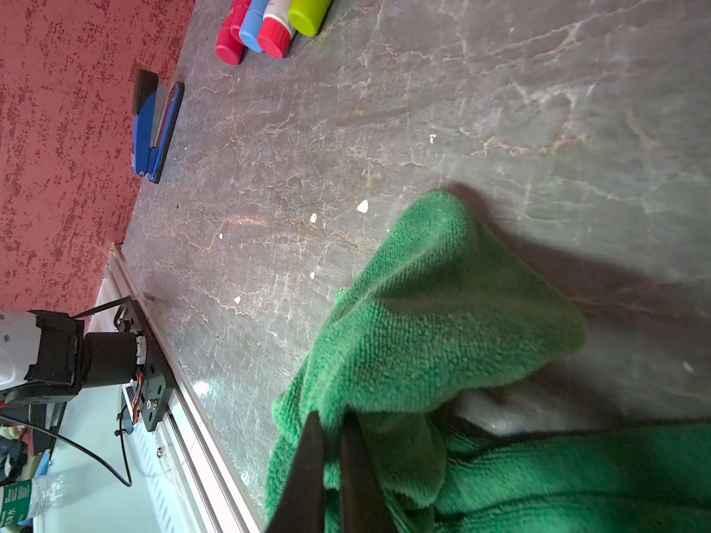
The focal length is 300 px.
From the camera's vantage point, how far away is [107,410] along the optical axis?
17.65 inches

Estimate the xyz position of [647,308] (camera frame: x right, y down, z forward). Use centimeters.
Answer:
(11.2, 1.5, 12.5)

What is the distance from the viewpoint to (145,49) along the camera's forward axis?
0.51 metres

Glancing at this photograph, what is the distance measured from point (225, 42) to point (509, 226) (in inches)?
14.19

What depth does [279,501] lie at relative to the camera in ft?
0.21

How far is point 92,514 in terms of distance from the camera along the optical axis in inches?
16.96

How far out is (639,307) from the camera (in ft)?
0.41

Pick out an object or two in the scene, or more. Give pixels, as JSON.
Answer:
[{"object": "green cloth", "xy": [443, 322]}]

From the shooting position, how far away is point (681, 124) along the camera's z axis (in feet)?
0.41

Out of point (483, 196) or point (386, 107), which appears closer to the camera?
point (483, 196)

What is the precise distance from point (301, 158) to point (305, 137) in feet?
0.06

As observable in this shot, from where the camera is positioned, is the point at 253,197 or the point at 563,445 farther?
the point at 253,197

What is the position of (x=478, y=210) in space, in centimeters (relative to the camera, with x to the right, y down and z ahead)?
(6.5, -2.8, 16.6)

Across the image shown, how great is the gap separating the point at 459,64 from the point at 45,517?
3.238ft

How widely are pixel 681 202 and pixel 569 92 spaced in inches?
2.53

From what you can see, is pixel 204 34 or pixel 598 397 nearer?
pixel 598 397

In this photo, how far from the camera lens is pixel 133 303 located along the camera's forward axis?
17.36 inches

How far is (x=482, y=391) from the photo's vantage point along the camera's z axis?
0.15 meters
